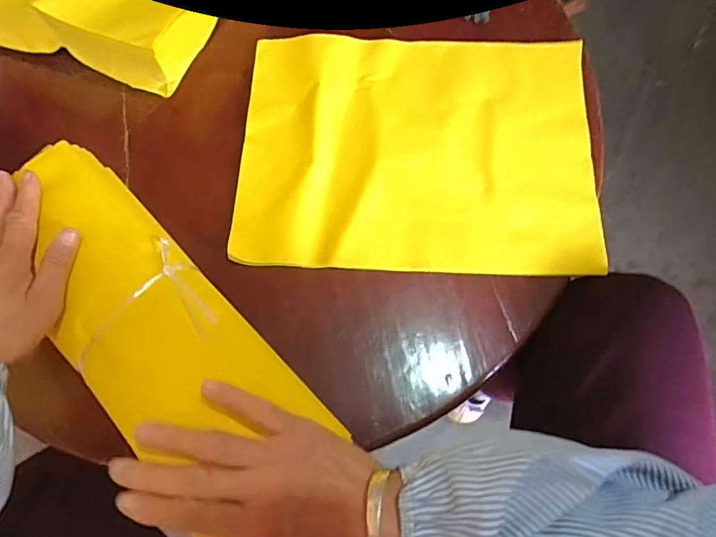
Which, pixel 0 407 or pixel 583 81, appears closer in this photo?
pixel 0 407

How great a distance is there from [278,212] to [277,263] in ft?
0.173

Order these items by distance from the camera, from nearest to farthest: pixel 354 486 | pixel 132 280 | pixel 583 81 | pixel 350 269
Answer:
pixel 354 486 < pixel 132 280 < pixel 350 269 < pixel 583 81

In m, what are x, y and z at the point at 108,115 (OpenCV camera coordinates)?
(-0.272, -0.166, 0.512)

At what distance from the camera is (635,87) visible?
43.92 inches

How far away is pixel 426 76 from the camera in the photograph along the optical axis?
0.517 metres

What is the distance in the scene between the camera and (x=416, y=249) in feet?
1.488

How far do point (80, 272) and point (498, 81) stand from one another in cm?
44.6

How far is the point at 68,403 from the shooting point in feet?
1.348

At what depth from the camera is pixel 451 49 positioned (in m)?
0.533

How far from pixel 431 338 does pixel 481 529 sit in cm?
19.6

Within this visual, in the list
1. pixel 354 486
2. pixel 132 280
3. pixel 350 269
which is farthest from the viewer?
pixel 350 269

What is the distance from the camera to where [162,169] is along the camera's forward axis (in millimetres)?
484

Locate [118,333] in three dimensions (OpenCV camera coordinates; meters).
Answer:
(-0.183, 0.050, 0.362)

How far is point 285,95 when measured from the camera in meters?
0.509

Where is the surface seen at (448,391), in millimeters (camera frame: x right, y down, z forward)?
(77, 105, 409)

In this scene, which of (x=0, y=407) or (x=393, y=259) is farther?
(x=393, y=259)

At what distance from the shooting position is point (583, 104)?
0.504 metres

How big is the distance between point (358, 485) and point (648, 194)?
941mm

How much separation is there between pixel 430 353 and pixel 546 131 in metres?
0.258

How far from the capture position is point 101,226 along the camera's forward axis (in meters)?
0.392

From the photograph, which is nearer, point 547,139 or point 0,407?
point 0,407

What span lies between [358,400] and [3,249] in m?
0.304
